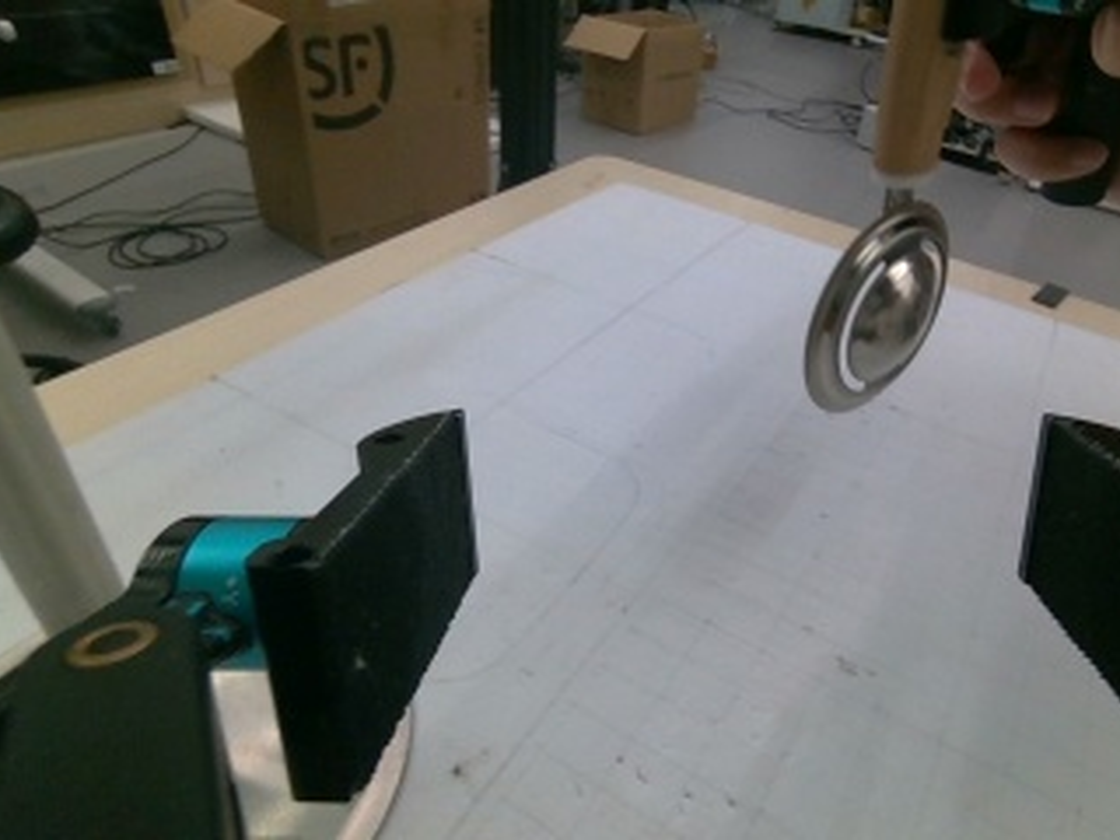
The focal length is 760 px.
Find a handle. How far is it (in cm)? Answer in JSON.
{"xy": [911, 89], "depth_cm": 19.6}
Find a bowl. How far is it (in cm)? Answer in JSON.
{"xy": [876, 327], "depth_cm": 23.0}
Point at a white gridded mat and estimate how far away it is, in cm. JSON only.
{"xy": [670, 526], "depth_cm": 34.3}
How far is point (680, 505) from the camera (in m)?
0.355
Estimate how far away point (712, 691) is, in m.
0.279
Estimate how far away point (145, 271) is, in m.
1.654
